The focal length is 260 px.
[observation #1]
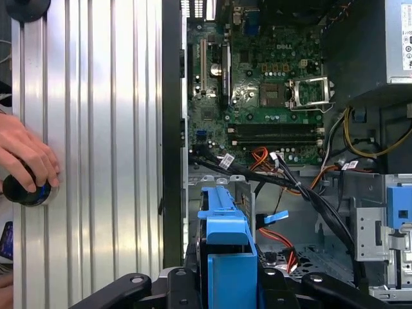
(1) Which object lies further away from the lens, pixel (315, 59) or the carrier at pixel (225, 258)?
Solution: pixel (315, 59)
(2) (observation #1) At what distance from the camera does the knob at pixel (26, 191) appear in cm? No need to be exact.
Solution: 39
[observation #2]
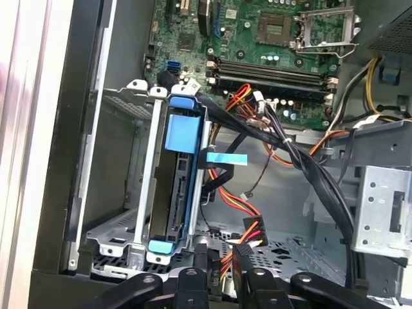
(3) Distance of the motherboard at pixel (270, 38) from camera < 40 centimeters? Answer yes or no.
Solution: yes
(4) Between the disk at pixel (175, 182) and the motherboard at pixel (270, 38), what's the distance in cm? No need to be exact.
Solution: 24
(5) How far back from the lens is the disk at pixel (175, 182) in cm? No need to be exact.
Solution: 19
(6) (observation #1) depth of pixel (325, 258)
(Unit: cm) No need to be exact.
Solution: 40
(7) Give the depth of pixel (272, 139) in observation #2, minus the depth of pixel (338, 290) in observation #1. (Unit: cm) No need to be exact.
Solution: 18
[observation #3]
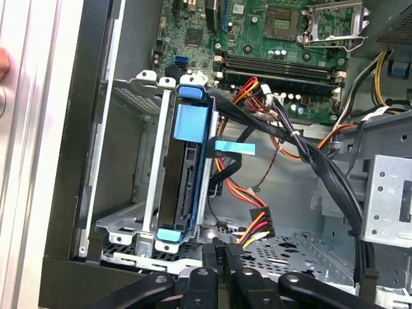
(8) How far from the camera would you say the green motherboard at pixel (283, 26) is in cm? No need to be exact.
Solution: 33
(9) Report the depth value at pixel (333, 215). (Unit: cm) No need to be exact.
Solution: 27
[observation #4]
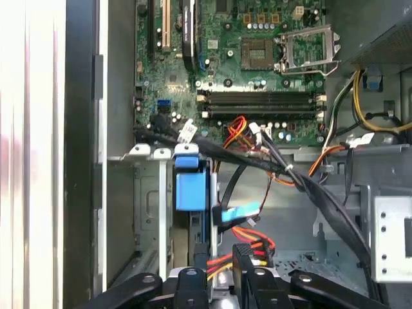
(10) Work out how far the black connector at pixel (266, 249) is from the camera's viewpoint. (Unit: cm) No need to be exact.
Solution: 21
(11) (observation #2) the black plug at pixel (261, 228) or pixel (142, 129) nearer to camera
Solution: black plug at pixel (261, 228)
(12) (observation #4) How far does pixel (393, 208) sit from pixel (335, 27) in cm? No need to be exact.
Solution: 24
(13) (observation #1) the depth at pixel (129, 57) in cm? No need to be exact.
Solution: 45
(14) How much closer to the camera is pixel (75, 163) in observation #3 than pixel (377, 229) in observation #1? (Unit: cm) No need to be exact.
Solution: 11
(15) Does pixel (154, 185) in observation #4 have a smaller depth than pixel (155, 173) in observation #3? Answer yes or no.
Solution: no
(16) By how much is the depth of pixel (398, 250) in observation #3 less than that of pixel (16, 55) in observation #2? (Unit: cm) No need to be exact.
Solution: 17
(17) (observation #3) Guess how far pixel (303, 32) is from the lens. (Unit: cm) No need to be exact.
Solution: 32
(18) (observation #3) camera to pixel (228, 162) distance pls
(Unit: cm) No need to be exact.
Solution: 30
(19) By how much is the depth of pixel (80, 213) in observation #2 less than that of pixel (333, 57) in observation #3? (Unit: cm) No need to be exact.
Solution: 14
